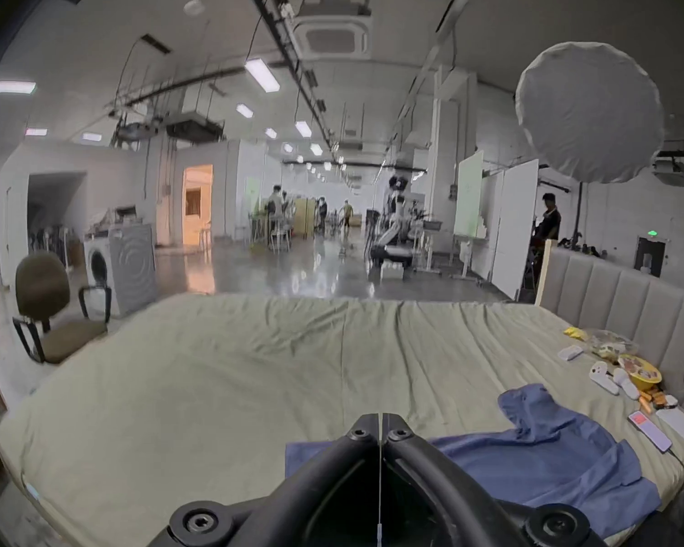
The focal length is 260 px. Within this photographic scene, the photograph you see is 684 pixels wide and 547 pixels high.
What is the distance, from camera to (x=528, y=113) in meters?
0.943

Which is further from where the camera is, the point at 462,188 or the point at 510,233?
the point at 462,188

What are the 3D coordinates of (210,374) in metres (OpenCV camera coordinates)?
(-0.336, 0.238, 0.566)

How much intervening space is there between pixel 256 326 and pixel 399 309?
0.582 metres

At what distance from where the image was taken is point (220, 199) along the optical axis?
6.730m

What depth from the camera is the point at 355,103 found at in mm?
7007

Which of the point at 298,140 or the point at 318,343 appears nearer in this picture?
the point at 318,343

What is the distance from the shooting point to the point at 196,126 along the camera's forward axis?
17.903 feet

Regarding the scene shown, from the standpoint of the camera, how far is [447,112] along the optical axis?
5.347 m

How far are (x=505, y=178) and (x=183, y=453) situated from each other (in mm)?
4123

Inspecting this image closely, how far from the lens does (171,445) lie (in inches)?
13.28

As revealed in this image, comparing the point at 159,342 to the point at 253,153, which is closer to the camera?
the point at 159,342

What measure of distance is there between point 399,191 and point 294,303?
3.537 metres

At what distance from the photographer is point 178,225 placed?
21.705 ft

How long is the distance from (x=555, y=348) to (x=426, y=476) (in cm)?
99.9

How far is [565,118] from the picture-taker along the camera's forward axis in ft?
2.684

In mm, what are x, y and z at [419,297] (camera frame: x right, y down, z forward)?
(897, 270, 2924)

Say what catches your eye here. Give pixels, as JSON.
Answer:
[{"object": "office chair", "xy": [47, 312]}]
